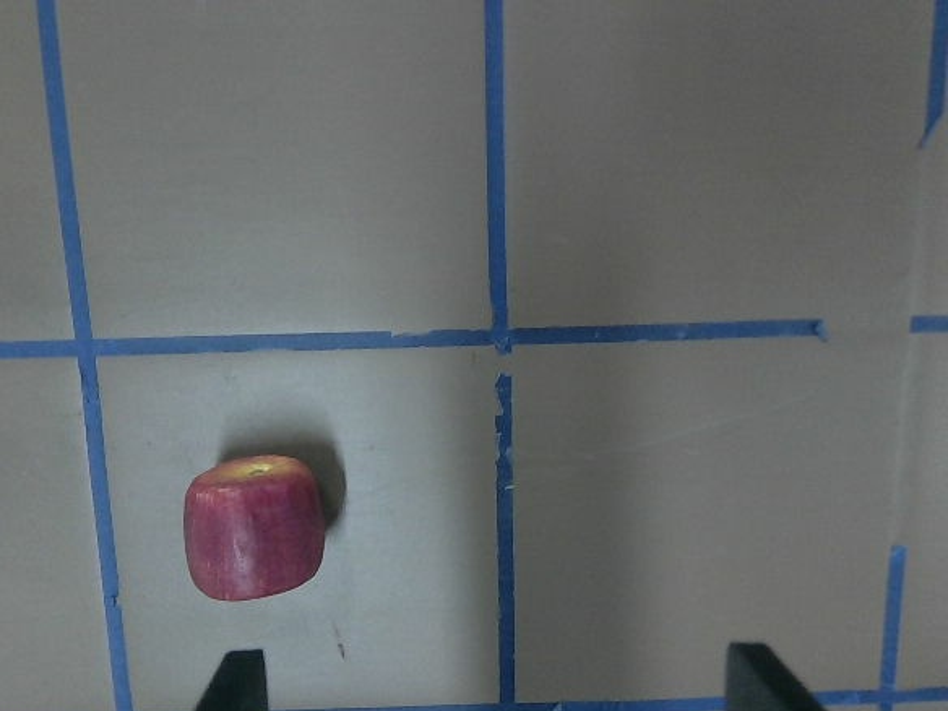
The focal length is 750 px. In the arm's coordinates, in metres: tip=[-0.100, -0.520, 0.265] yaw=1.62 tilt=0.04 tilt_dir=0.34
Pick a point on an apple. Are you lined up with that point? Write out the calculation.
Apple: at (254, 515)
Where the gripper would land: (451, 415)
Error right in the picture: about -0.103 m
Error up in the picture: about -0.037 m
Picture right, in the arm's axes = (cos(yaw), sin(yaw)) = (cos(1.62), sin(1.62)) = (-0.049, 0.999)
Picture up, in the arm's axes = (-sin(yaw), cos(yaw)) = (-0.999, -0.049)
Move = error right * picture right + error up * picture up = -0.103 * (-0.049, 0.999) + (-0.037) * (-0.999, -0.049) = (0.042, -0.101) m
Target = tip + move = (-0.100, -0.520) + (0.042, -0.101) = (-0.058, -0.621) m
Distance to move = sqrt(0.042^2 + (-0.101)^2) = 0.109 m
Lined up (within 0.02 m)? 0.109 >= 0.02, so no
